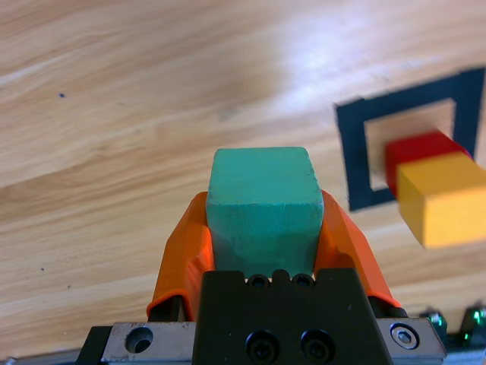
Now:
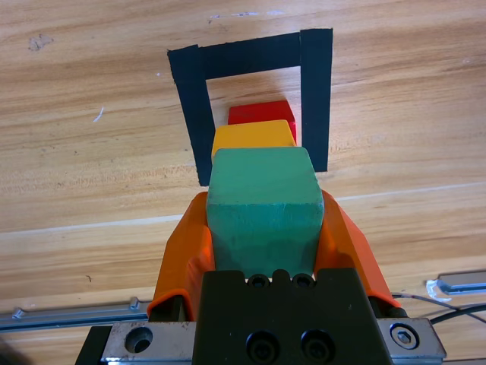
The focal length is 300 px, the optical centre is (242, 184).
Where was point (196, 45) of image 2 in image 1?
[362, 99]
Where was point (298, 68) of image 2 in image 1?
[452, 102]
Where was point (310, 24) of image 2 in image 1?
[467, 64]
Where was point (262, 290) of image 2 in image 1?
on the gripper
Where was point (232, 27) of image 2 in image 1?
[394, 78]
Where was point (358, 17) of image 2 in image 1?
out of view
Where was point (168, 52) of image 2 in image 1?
[338, 107]
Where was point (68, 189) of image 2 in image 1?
hidden
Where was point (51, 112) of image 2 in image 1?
hidden
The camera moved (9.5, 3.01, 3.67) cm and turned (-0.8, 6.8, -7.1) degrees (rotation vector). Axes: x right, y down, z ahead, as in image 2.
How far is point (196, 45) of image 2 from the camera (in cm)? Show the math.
In image 1: (362, 99)
Lens distortion: small
With the camera's turn undone = (362, 99) rotated by (0.8, -6.8, 7.1) degrees = (332, 111)
Shift in x = 332 - 196 = 136 px
Pixels from centre = 332 - 242 = 90 px
Depth = (focal length * move right - pixels from centre * move ahead) / shift = (300 * 9.5 - 90 * 3.67) / 136 = (2850 - 330.3) / 136 = 2519.7 / 136 = 18.5 cm
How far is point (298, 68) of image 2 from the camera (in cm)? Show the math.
In image 1: (452, 102)
Lens distortion: small
With the camera's turn undone = (452, 102) rotated by (0.8, -6.8, 7.1) degrees = (411, 126)
Shift in x = 411 - 298 = 113 px
Pixels from centre = 411 - 242 = 169 px
Depth = (focal length * move right - pixels from centre * move ahead) / shift = (300 * 9.5 - 169 * 3.67) / 113 = (2850 - 620.23) / 113 = 2229.77 / 113 = 19.7 cm
